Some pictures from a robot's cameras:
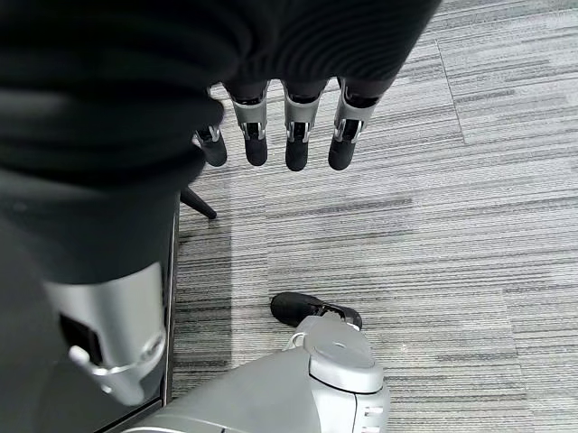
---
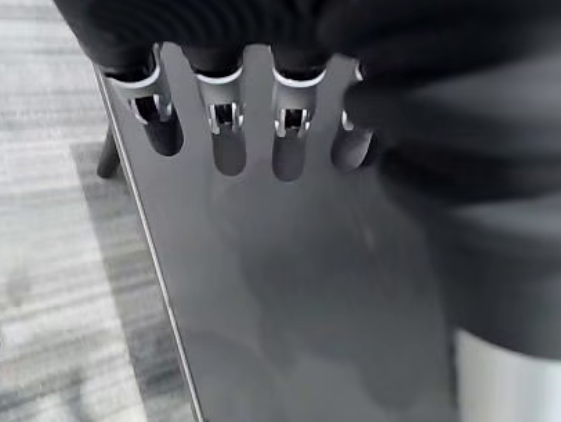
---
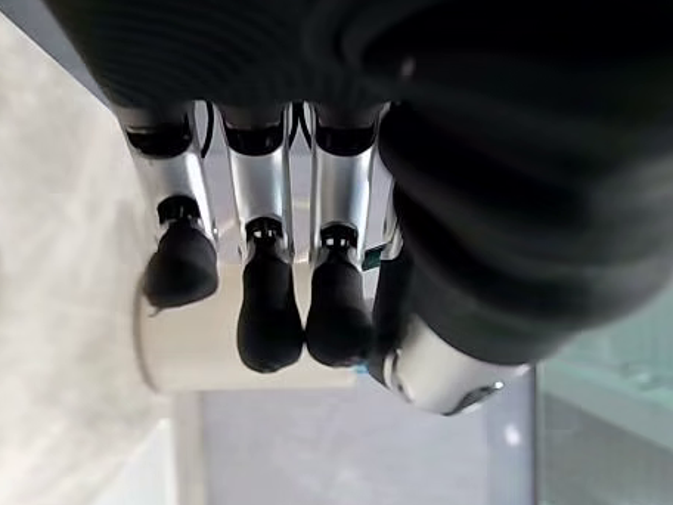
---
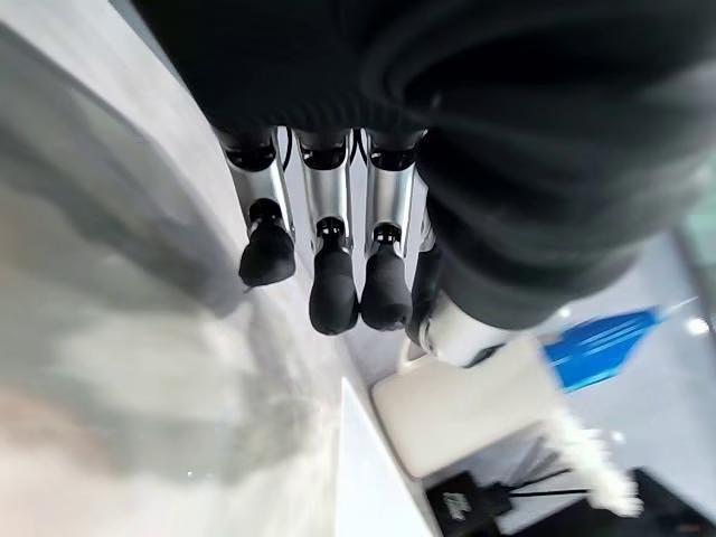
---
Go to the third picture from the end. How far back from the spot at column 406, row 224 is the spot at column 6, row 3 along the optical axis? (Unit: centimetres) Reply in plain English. The spot at column 6, row 3 is more remote from the camera than the spot at column 406, row 224 by 42.2 cm.
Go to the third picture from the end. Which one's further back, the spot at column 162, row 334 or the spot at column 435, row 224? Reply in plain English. Comparing how far the spot at column 162, row 334 and the spot at column 435, row 224 are from the camera, the farther is the spot at column 162, row 334.
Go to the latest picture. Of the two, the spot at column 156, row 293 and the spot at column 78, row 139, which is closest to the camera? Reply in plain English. Of the spot at column 156, row 293 and the spot at column 78, row 139, the camera is closer to the spot at column 78, row 139.
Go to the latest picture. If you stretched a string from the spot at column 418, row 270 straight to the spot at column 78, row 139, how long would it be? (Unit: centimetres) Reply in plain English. The actual distance between the spot at column 418, row 270 and the spot at column 78, row 139 is close to 10.9 cm.
